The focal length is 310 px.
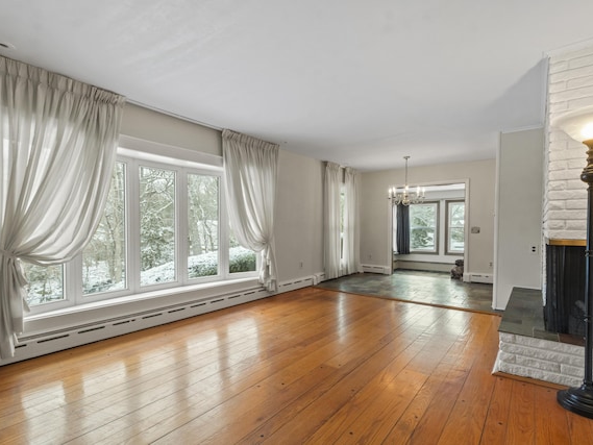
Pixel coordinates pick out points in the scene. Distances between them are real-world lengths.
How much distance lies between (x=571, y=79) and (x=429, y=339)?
8.55 feet

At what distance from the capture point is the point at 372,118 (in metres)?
3.94

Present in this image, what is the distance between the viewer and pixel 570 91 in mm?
2433

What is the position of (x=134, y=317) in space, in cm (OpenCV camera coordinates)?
(-183, 107, 350)

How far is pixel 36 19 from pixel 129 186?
1906 millimetres

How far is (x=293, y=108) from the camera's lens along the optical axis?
3.62 metres

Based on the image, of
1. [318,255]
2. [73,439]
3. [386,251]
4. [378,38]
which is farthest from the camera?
[386,251]

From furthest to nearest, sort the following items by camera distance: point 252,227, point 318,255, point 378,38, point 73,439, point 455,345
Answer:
point 318,255 > point 252,227 > point 455,345 > point 378,38 > point 73,439

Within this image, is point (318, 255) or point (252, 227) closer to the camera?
point (252, 227)

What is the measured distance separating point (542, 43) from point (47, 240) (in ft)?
14.2

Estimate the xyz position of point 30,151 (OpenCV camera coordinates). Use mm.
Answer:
(-2284, -609, 2657)

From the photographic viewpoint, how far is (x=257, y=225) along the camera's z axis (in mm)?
4798

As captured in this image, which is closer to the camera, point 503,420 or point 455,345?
point 503,420

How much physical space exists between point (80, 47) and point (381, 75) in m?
2.46

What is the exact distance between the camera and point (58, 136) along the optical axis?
2.81 m

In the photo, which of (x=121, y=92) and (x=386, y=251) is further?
(x=386, y=251)

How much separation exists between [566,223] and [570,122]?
89 cm

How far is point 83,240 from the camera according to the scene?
2.98 metres

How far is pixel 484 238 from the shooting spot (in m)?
6.41

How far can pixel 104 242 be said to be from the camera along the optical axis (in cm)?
349

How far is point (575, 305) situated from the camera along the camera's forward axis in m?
2.45

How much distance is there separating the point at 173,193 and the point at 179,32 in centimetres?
234

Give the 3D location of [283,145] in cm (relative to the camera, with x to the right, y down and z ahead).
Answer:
(-22, -132, 529)
